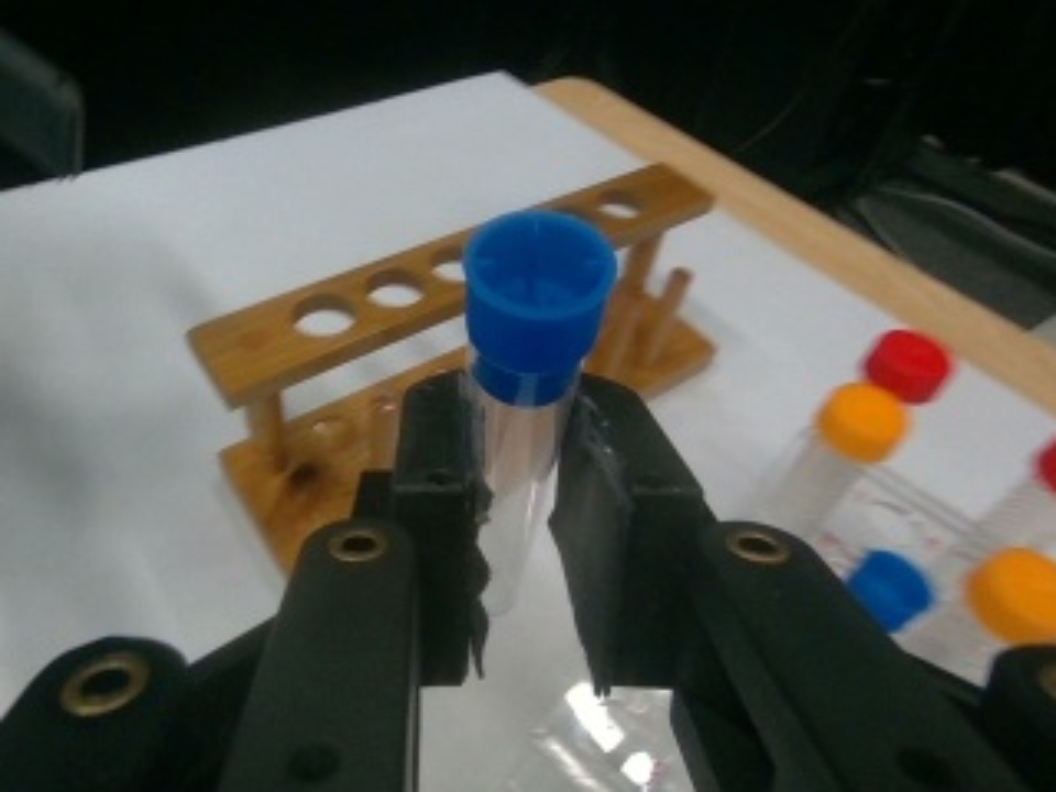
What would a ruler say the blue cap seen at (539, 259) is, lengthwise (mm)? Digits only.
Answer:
20
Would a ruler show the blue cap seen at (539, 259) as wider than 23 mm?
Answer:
no
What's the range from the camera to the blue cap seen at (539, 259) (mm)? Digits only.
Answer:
73
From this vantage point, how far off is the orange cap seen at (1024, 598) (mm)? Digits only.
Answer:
156
